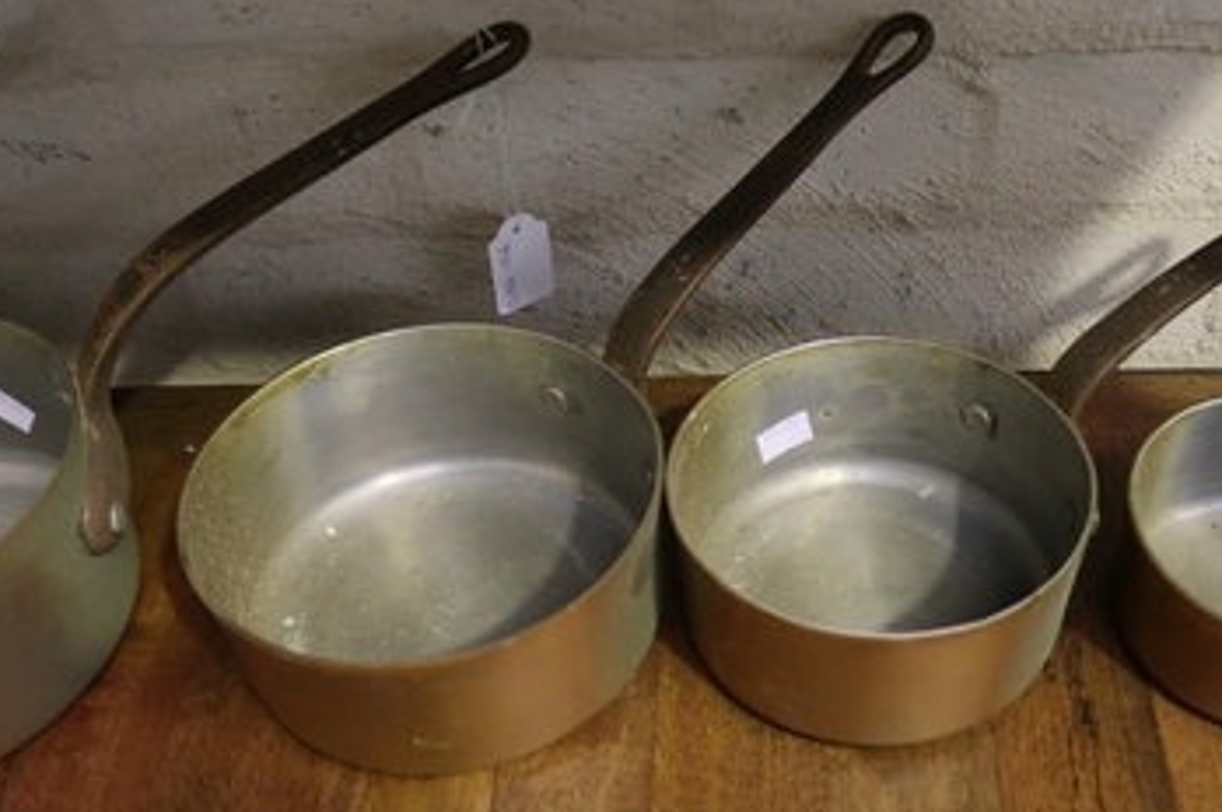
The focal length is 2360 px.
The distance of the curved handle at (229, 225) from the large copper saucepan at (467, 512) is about 5.5 inches.
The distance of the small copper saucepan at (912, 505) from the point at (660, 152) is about 6.4 inches.
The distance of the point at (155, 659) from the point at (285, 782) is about 2.8 inches.
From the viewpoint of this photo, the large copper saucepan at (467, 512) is 33.7 inches away.
